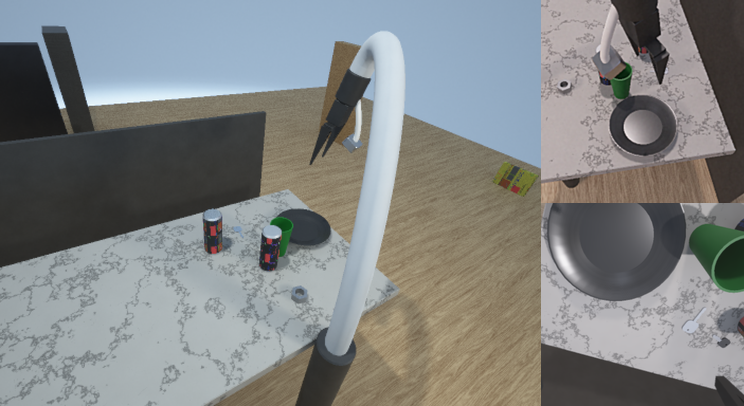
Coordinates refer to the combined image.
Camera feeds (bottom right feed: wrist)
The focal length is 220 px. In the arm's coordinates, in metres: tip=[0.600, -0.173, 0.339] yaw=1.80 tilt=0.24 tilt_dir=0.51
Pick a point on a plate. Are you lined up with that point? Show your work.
Plate: at (616, 246)
Going straight down, the gripper lands at: (612, 236)
Error right in the image ≈ 0.005 m
Error up in the image ≈ -0.014 m
Image right, in the arm's axes = (cos(yaw), sin(yaw)) = (cos(1.80), sin(1.80)) = (-0.227, 0.974)
Image up, in the arm's axes = (-sin(yaw), cos(yaw)) = (-0.974, -0.227)
Move = error right * image right + error up * image up = 0.005 * (-0.227, 0.974) + (-0.014) * (-0.974, -0.227) = (0.013, 0.008) m
Goal = tip + move = (0.600, -0.173) + (0.013, 0.008) = (0.613, -0.165) m
Distance to move = sqrt(0.013^2 + 0.008^2) = 0.015 m
Lined up (within 0.02 m)? 0.015 < 0.02, so yes
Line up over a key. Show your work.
Key: at (693, 323)
Going straight down, the gripper lands at: (612, 236)
Error right in the image ≈ 0.140 m
Error up in the image ≈ -0.166 m
Image right, in the arm's axes = (cos(yaw), sin(yaw)) = (cos(1.80), sin(1.80)) = (-0.227, 0.974)
Image up, in the arm's axes = (-sin(yaw), cos(yaw)) = (-0.974, -0.227)
Move = error right * image right + error up * image up = 0.140 * (-0.227, 0.974) + (-0.166) * (-0.974, -0.227) = (0.130, 0.174) m
Goal = tip + move = (0.600, -0.173) + (0.130, 0.174) = (0.730, 0.001) m
Distance to move = sqrt(0.130^2 + 0.174^2) = 0.217 m
Lined up to begin with (within 0.02 m)? 0.217 >= 0.02, so no
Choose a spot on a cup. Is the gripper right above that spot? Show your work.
Cup: at (735, 259)
Going straight down, the gripper lands at: (612, 236)
Error right in the image ≈ 0.160 m
Error up in the image ≈ -0.025 m
Image right, in the arm's axes = (cos(yaw), sin(yaw)) = (cos(1.80), sin(1.80)) = (-0.227, 0.974)
Image up, in the arm's axes = (-sin(yaw), cos(yaw)) = (-0.974, -0.227)
Move = error right * image right + error up * image up = 0.160 * (-0.227, 0.974) + (-0.025) * (-0.974, -0.227) = (-0.012, 0.162) m
Goal = tip + move = (0.600, -0.173) + (-0.012, 0.162) = (0.588, -0.011) m
Distance to move = sqrt((-0.012)^2 + 0.162^2) = 0.162 m
Lined up (within 0.02 m)? 0.162 >= 0.02, so no
